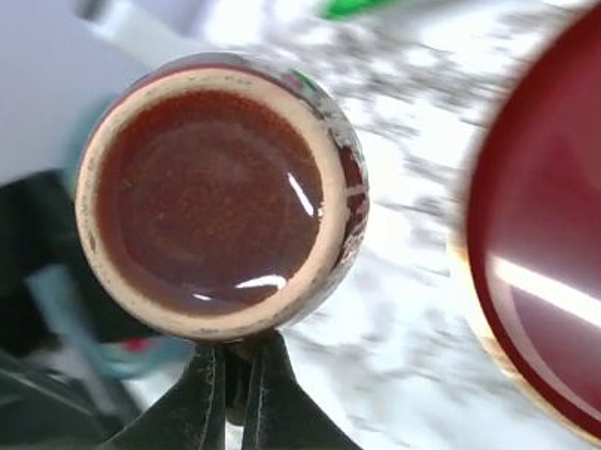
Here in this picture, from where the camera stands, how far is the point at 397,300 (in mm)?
430

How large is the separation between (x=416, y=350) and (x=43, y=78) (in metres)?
0.574

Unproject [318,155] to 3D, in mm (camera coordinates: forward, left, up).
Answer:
(102, -3, 12)

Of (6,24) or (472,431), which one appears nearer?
(472,431)

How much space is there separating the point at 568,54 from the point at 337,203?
1.170 feet

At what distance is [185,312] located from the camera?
0.110 meters

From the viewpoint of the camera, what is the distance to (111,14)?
557 millimetres

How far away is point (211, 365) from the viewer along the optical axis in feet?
0.372

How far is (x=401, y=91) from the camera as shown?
50.2cm

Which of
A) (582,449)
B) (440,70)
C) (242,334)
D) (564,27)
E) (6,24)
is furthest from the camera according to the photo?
(6,24)

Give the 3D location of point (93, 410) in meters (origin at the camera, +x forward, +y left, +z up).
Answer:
(0.210, 0.078, -0.069)

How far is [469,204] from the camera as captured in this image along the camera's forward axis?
393 millimetres

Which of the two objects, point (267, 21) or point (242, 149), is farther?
point (267, 21)

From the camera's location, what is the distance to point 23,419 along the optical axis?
0.701 feet

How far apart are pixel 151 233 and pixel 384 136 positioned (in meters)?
0.403

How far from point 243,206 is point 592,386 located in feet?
0.942

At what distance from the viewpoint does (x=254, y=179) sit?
4.23 inches

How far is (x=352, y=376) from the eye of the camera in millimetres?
432

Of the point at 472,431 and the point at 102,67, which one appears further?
the point at 102,67

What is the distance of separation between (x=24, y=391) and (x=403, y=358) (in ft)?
0.876

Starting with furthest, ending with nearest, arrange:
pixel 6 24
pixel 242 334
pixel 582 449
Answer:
pixel 6 24 → pixel 582 449 → pixel 242 334

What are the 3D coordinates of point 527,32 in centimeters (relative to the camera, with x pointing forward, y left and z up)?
(44.1, -16.3, 13.9)

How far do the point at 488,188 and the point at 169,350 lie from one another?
0.274 metres
